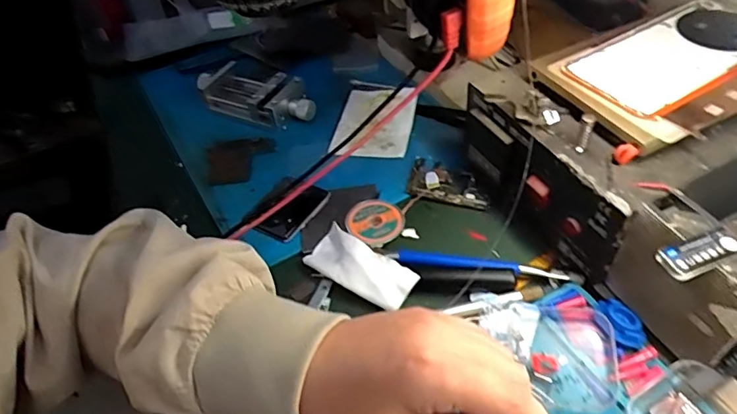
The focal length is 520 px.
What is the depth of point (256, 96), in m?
0.528
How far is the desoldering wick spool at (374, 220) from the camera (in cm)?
41.9
